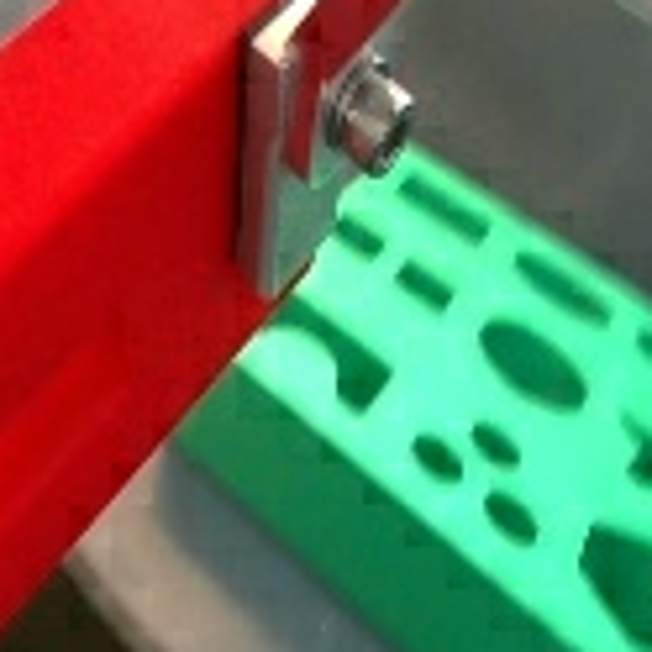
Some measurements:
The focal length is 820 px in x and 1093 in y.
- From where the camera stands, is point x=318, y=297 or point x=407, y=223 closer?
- Point x=318, y=297
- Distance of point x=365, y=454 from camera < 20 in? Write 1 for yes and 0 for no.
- 1
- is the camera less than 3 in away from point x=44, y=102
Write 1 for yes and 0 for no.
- 0
